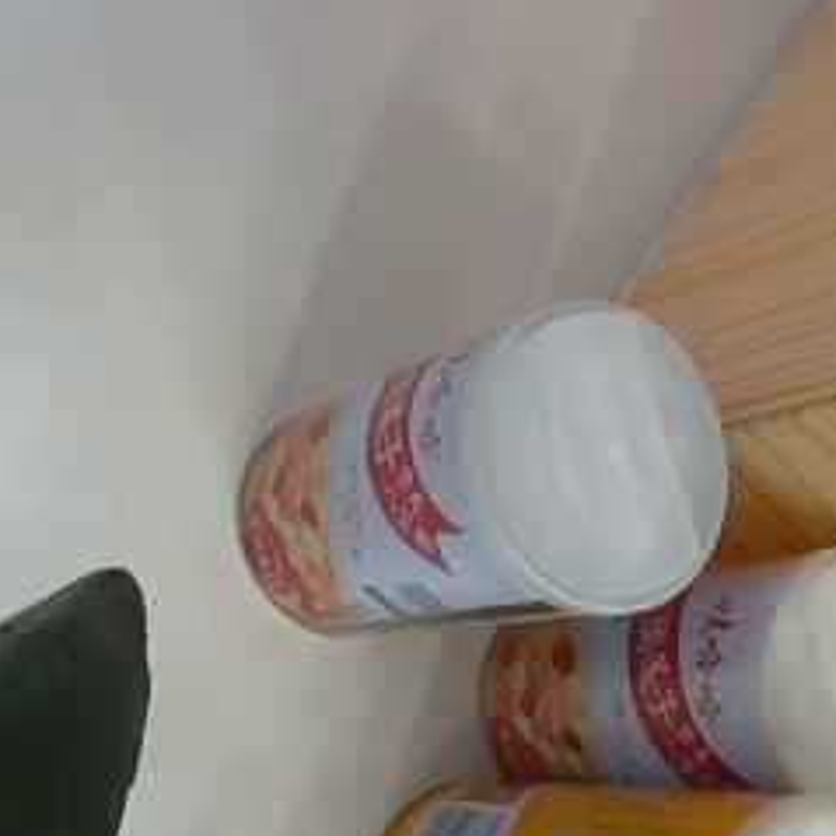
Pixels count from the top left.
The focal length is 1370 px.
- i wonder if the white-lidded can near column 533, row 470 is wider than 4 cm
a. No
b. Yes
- b
